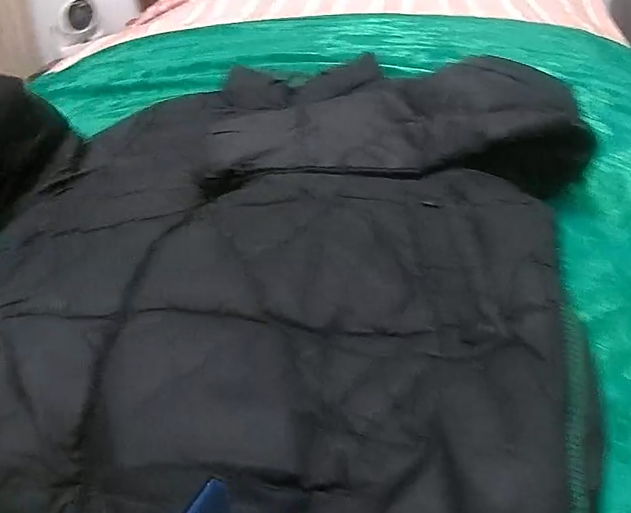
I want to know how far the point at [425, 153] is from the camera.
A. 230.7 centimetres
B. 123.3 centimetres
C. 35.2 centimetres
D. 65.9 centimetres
C

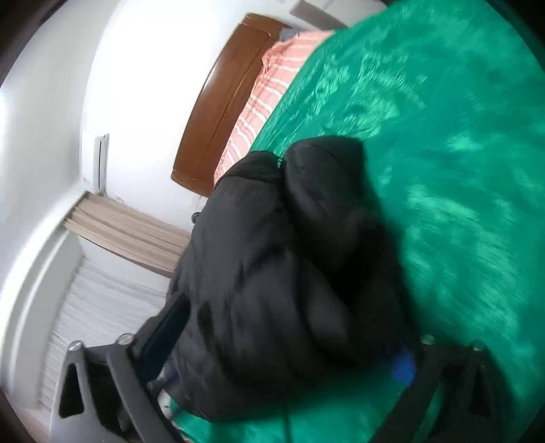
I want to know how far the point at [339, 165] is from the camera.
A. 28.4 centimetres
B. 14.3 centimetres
B

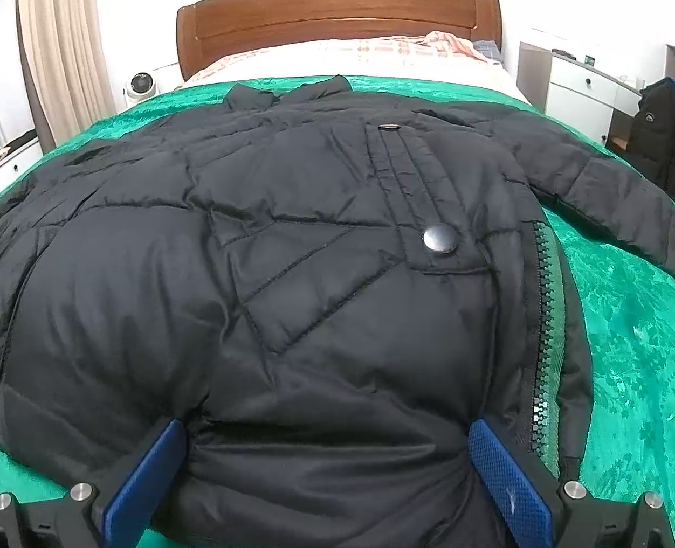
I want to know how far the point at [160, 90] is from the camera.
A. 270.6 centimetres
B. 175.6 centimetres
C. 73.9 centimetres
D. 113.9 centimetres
B

